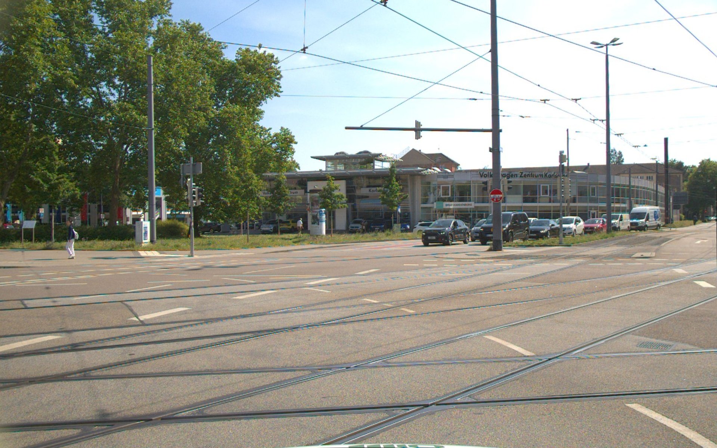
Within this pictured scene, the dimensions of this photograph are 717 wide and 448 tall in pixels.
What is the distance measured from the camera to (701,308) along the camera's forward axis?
10.1 meters

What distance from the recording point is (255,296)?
1263cm

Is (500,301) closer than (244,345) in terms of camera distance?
No

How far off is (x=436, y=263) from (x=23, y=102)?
30.3m

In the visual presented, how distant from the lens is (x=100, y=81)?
41.7 m

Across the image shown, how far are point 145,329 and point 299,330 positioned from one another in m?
2.35

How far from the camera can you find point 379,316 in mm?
9929

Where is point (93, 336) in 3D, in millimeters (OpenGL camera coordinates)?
(-3767, -1534, -8374)

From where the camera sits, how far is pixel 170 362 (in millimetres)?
6783

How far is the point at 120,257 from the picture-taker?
28.0m

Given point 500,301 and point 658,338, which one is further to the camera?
point 500,301

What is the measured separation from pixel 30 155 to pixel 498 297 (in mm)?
48354

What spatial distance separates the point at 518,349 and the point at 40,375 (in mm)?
5281

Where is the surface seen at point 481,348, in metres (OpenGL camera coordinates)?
(1.41, -1.46, -7.22)

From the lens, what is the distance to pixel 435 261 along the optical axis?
70.4 ft

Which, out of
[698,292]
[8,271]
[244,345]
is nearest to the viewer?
[244,345]

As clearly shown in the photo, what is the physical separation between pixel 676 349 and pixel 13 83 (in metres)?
39.9

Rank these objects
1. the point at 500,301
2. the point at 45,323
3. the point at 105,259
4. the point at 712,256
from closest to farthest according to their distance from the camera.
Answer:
1. the point at 45,323
2. the point at 500,301
3. the point at 712,256
4. the point at 105,259

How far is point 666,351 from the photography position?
709cm

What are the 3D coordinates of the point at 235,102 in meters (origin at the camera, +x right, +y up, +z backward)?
(-11.77, 10.22, -55.02)

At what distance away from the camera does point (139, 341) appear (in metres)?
8.06

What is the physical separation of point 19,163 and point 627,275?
43557 mm
